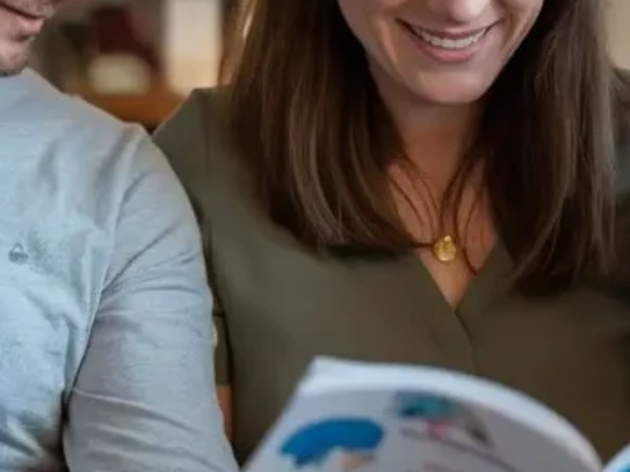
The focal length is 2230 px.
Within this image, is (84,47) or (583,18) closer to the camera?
(583,18)

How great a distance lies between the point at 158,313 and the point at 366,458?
0.49 metres

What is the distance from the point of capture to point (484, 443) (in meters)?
1.20

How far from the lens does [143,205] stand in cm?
172

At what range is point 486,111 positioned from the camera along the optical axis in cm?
187

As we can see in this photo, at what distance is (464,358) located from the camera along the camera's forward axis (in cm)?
179

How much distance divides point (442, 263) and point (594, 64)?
20 cm

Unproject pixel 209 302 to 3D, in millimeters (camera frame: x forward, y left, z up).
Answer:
(1746, 83, -52)

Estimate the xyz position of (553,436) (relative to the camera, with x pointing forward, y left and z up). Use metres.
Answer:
(1.19, -0.13, -0.11)

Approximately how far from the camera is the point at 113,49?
12.3ft

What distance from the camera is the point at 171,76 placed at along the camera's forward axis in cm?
381

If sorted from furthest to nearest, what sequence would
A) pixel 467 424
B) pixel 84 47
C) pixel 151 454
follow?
pixel 84 47
pixel 151 454
pixel 467 424

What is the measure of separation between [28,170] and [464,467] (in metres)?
0.59

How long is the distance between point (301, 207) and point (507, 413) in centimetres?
63

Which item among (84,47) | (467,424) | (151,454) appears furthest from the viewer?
(84,47)

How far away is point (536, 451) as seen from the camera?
1.20 metres

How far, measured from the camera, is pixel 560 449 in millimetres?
1189

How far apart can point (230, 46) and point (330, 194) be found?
0.93 feet

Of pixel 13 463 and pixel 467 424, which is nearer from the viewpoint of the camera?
pixel 467 424

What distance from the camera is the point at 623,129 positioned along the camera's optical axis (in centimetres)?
185

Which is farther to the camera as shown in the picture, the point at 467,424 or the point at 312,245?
the point at 312,245

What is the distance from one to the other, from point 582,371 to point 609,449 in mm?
66

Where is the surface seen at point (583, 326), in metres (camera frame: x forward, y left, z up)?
(1.80, -0.22, -0.07)
